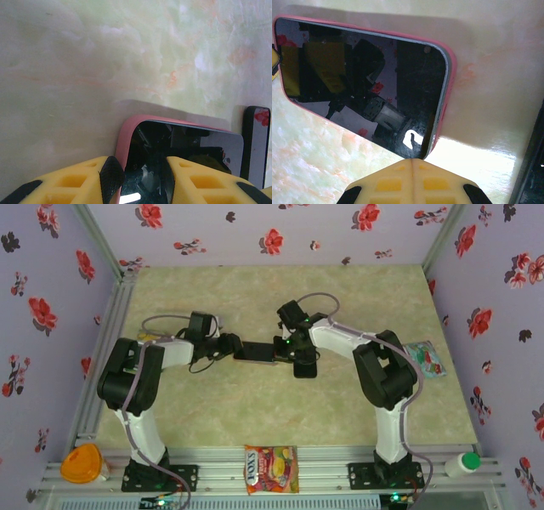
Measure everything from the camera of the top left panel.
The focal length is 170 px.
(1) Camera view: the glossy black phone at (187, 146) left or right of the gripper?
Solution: I'd say right.
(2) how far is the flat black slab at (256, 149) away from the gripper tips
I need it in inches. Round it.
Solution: 8 in, roughly.
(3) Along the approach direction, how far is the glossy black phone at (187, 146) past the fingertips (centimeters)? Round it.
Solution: Approx. 2 cm.
